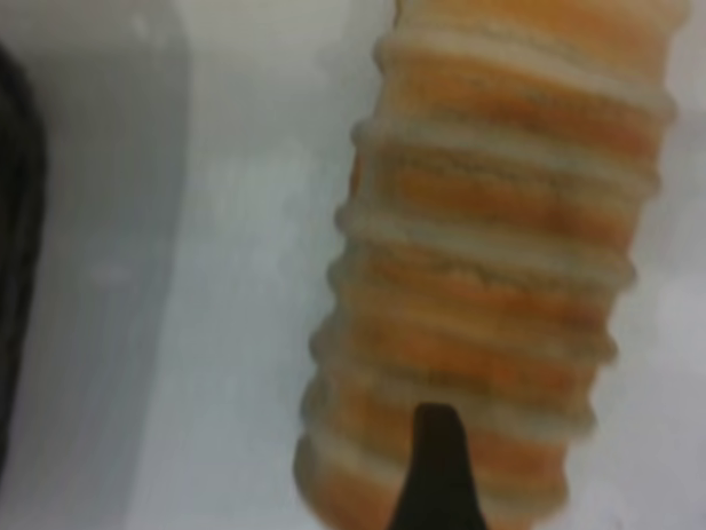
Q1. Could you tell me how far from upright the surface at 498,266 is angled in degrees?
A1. 83

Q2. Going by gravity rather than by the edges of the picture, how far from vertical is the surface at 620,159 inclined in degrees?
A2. 62

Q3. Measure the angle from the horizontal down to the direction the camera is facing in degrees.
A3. 87

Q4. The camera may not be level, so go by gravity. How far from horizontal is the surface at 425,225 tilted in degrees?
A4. 16

